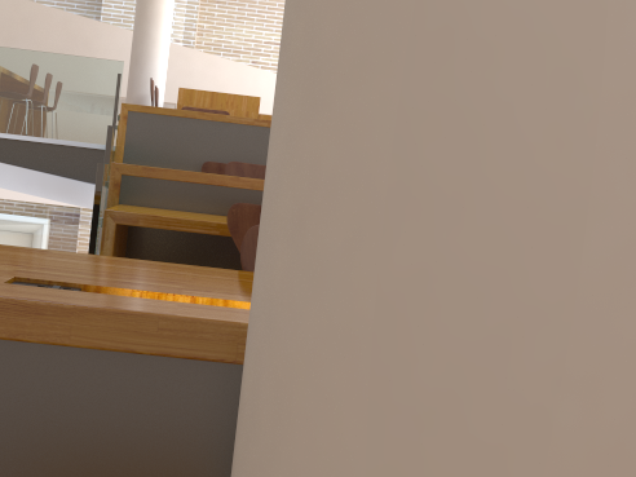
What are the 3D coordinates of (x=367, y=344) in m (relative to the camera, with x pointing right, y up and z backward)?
(0.04, -0.09, -0.93)

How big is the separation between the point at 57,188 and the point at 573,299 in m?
9.75

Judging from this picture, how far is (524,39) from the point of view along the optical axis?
89cm

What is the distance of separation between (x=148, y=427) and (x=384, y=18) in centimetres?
63

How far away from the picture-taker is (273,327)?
3.33 ft

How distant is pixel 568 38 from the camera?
89 centimetres

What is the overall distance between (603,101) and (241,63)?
1413cm

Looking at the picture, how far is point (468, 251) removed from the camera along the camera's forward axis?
0.91 metres

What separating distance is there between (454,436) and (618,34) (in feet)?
1.11

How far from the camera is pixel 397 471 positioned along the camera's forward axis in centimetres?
92

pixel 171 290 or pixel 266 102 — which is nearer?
pixel 171 290

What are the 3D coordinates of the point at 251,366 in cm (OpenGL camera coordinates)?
(-6, -12, -106)

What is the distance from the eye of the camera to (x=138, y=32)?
12.9m

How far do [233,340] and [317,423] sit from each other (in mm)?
391

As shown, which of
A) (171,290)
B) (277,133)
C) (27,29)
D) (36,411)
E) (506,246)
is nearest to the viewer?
(506,246)

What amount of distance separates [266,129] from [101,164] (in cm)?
400

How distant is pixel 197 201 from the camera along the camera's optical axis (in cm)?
507

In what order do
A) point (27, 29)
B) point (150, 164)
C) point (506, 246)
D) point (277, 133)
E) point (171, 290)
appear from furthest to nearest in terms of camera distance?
1. point (27, 29)
2. point (150, 164)
3. point (171, 290)
4. point (277, 133)
5. point (506, 246)

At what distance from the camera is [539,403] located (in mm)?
908

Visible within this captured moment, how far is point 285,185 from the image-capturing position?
3.34 ft

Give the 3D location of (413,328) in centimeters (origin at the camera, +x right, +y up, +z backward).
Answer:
(8, -7, -92)

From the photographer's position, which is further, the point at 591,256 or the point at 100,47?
the point at 100,47
